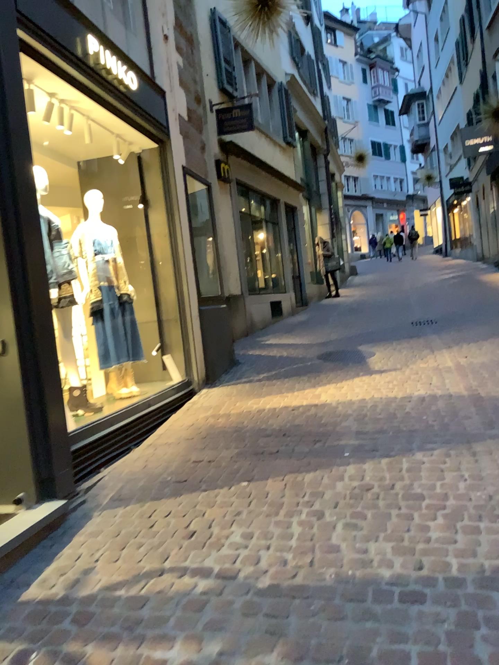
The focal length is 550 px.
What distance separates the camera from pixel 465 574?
6.96ft

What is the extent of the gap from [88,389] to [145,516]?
1597 mm

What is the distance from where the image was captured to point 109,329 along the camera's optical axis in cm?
497

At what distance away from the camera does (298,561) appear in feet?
7.67

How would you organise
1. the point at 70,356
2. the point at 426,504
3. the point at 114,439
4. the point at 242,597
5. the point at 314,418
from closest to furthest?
the point at 242,597
the point at 426,504
the point at 70,356
the point at 114,439
the point at 314,418

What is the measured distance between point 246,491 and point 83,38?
133 inches

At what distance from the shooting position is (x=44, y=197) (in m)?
3.95

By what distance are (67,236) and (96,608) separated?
2893 millimetres

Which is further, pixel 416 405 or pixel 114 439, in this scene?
pixel 416 405

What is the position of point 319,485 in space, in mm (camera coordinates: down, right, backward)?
(898, 399, -3084)

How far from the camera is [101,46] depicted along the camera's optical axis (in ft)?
14.3

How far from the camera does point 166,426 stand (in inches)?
175

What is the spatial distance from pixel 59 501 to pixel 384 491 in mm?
1791

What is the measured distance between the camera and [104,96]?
4.52m

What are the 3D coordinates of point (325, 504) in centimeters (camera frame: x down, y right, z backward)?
(93, 40, -286)

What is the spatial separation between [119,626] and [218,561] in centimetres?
52

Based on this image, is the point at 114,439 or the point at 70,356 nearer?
the point at 70,356

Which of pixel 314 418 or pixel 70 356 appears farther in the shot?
pixel 314 418

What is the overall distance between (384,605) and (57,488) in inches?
78.2

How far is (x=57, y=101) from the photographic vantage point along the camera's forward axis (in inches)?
164

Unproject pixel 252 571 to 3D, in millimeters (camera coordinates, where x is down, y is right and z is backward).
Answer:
(1027, 16, -2299)

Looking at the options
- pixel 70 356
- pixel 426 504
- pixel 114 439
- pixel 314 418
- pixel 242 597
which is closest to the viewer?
pixel 242 597

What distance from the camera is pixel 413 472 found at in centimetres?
309
